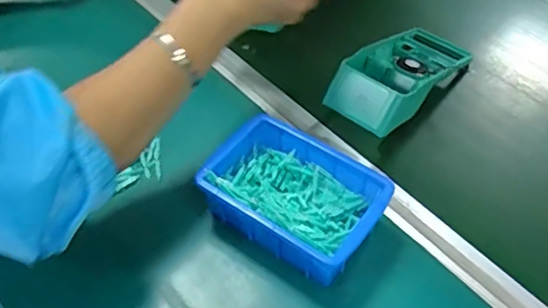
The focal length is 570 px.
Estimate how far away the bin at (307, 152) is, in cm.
50.0
